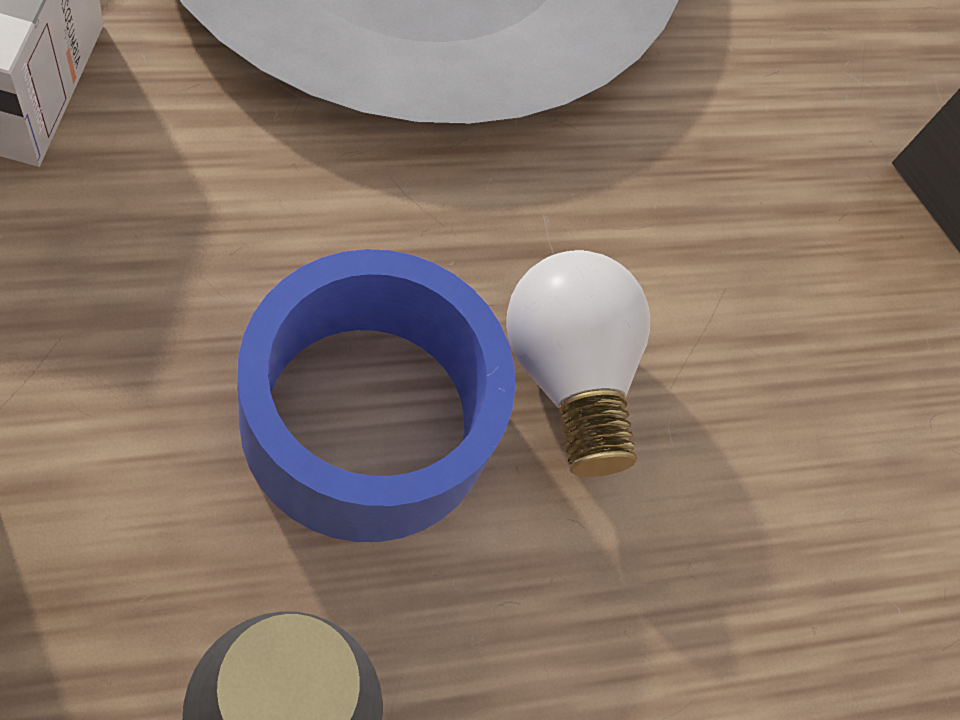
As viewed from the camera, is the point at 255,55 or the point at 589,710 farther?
the point at 255,55

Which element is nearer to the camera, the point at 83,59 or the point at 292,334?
the point at 292,334

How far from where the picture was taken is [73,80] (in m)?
0.465

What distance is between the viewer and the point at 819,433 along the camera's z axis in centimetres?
46.9

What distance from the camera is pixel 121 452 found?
0.413 metres

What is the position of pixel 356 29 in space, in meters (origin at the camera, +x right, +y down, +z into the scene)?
(-0.055, -0.147, 0.502)

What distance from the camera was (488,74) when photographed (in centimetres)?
49.7

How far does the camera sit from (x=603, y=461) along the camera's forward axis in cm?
40.8

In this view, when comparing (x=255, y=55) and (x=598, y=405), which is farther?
(x=255, y=55)

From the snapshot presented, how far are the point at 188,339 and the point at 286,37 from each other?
0.142 m

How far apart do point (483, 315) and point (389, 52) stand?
15.4cm

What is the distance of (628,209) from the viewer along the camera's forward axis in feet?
1.627

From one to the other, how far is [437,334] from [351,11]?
6.66 inches

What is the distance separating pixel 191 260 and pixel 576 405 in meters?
0.164

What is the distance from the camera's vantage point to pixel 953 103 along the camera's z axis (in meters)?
0.485

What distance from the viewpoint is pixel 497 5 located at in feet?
1.717

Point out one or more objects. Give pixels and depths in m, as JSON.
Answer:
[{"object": "bulb", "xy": [583, 351], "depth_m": 0.411}]

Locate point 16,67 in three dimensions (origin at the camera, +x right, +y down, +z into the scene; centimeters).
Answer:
(-16.5, -10.4, 40.3)
